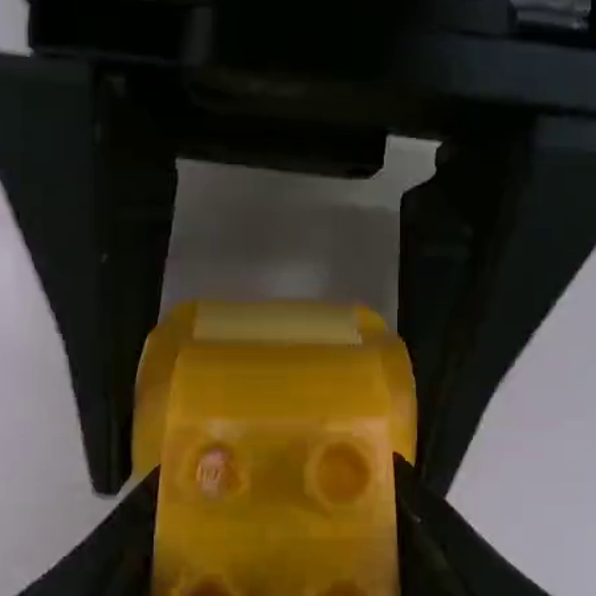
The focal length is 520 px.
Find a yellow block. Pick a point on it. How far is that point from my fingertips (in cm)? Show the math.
Where the fingertips would meet: pixel (281, 484), depth ≈ 9.5 cm
Yellow block: pixel (274, 407), depth ≈ 7.5 cm
Ahead = object depth − fingertip depth = 7.5 − 9.5 = -2.0 cm
Right of the fingertips ≈ -0.1 cm
Down from the fingertips ≈ -1.9 cm
Distance = √(ahead² + right² + down²) = √((-2.0)² + (-0.1)² + (-1.9)²) = 2.8 cm
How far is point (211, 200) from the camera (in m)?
0.151
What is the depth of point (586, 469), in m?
0.129
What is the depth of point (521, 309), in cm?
8.4
